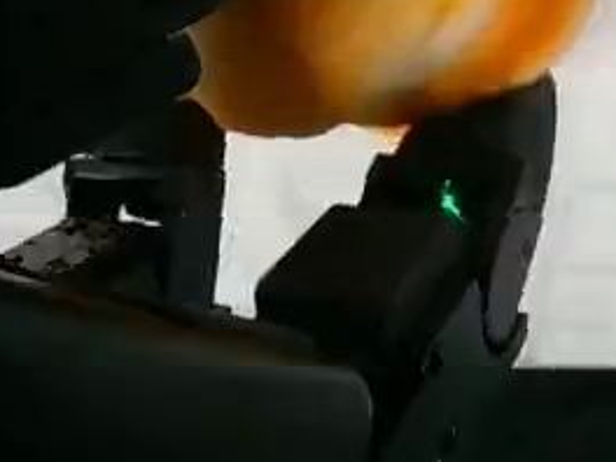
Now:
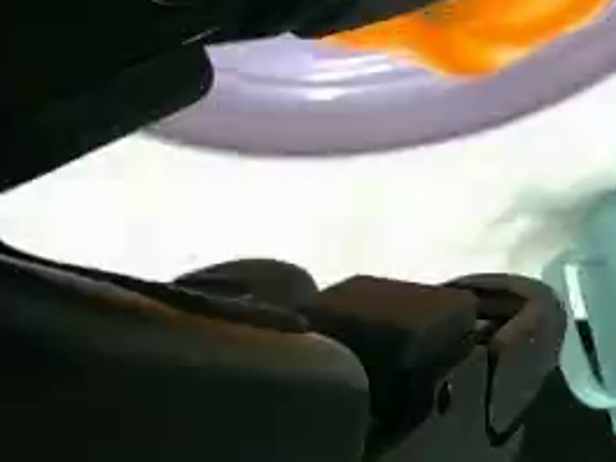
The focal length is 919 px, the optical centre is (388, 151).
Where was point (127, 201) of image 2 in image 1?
out of view
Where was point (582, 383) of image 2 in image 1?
out of view
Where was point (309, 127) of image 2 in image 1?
out of view
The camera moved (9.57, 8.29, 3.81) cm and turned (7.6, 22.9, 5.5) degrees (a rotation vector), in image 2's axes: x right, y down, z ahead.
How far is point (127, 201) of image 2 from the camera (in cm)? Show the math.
In image 1: out of view, so can't triangulate
Estimated depth ≈ 34.2 cm
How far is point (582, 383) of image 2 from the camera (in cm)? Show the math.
In image 1: out of view, so can't triangulate
Estimated depth ≈ 36.9 cm
